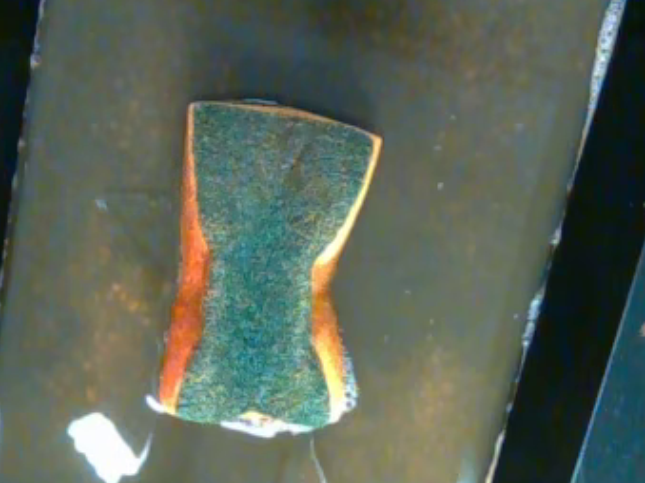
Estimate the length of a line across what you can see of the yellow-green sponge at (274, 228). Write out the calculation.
True size ≈ 9.3 cm
Edges: (246, 432), (292, 108)
Apparent size = √((292 - 246)² + (432 - 108)²) = 327 px
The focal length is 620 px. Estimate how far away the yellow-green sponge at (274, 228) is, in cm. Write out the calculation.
Depth = focal length × true size / apparent size = 620 × 9.3 / 327 = 17.6 cm
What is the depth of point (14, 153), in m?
0.18
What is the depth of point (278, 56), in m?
0.19
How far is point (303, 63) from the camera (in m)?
0.19
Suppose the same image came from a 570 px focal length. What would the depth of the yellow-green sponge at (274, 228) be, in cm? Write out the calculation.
Depth = focal length × true size / apparent size = 570 × 9.3 / 327 = 16.2 cm
